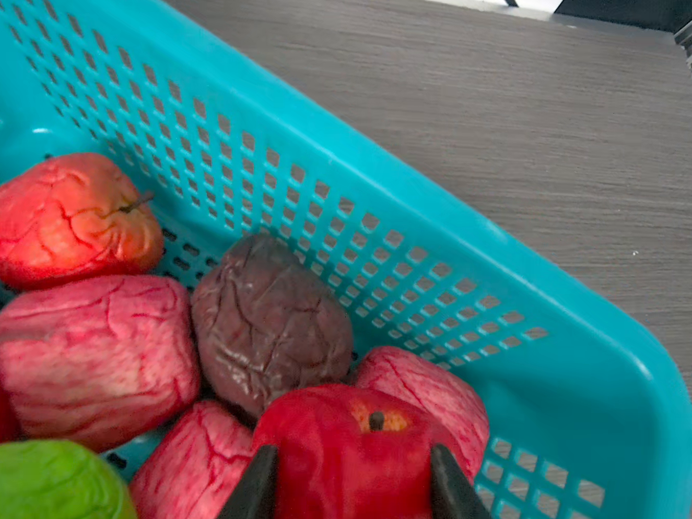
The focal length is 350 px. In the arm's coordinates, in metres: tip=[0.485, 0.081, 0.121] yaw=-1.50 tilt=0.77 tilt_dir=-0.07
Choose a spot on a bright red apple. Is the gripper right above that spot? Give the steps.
Bright red apple: pixel (350, 492)
Where the gripper would land: (361, 460)
Gap right in the picture ≈ -0.006 m
Gap up in the picture ≈ 0.000 m
Picture right, in the arm's axes = (cos(yaw), sin(yaw)) = (cos(-1.50), sin(-1.50)) = (0.071, -0.997)
Picture up, in the arm's axes = (-sin(yaw), cos(yaw)) = (0.997, 0.071)
Move = gap right × picture right + gap up × picture up = -0.006 × (0.071, -0.997) + 0.000 × (0.997, 0.071) = (0.000, 0.006) m
Goal = tip + move = (0.485, 0.081) + (0.000, 0.006) = (0.485, 0.087) m
Length of the move = √(0.000² + 0.006²) = 0.006 m
Lined up (within 0.02 m)? 0.006 < 0.02, so yes
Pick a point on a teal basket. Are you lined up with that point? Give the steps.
Teal basket: pixel (415, 189)
Where the gripper would land: (361, 460)
Gap right in the picture ≈ 0.017 m
Gap up in the picture ≈ 0.075 m
Picture right, in the arm's axes = (cos(yaw), sin(yaw)) = (cos(-1.50), sin(-1.50)) = (0.071, -0.997)
Picture up, in the arm's axes = (-sin(yaw), cos(yaw)) = (0.997, 0.071)
Move = gap right × picture right + gap up × picture up = 0.017 × (0.071, -0.997) + 0.075 × (0.997, 0.071) = (0.076, -0.012) m
Goal = tip + move = (0.485, 0.081) + (0.076, -0.012) = (0.561, 0.069) m
Length of the move = √(0.076² + (-0.012)²) = 0.077 m
Lined up (within 0.02 m)? 0.077 ≥ 0.02, so no
